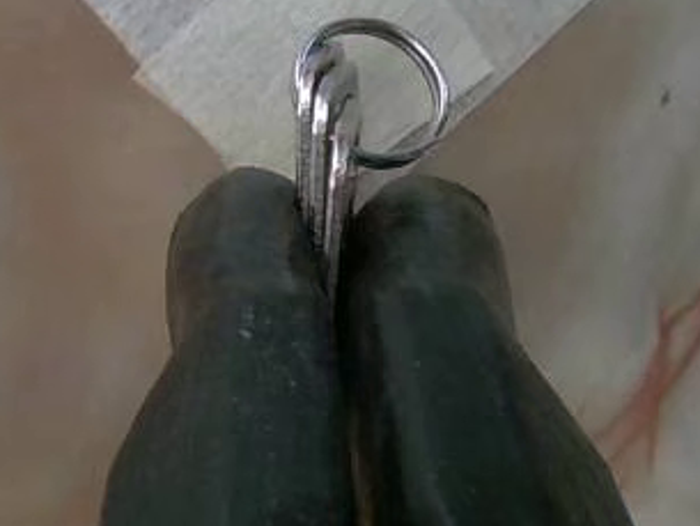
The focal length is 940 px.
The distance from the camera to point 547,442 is 0.06 meters.
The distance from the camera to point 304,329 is 0.07 meters.
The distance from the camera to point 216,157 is 0.11 meters.
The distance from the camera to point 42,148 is 0.11 meters.
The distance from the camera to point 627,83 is 0.13 meters.
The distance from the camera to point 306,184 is 0.11 meters.
